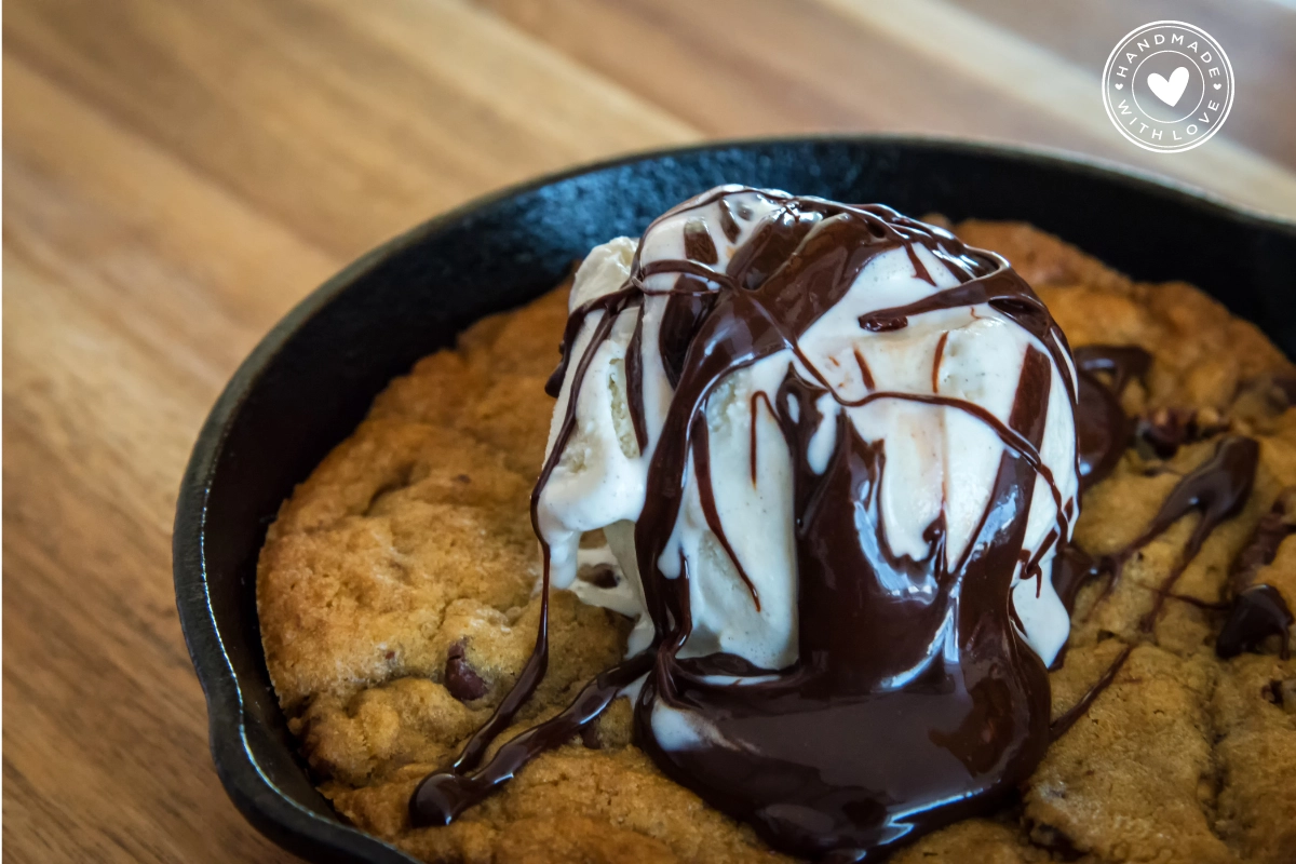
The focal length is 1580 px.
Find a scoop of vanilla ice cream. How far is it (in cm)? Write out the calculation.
Location: (766, 474)
Endpoints: (552, 447), (1074, 432)
Size in the image = √((1074 − 552)² + (447 − 432)²) = 522 px
Actual size ≈ 6.5 cm
Depth = focal length × actual size / size in the image = 1580 × 6.5 / 522 = 19.7 cm
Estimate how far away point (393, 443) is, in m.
0.238
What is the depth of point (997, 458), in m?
0.196
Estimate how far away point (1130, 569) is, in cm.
21.9
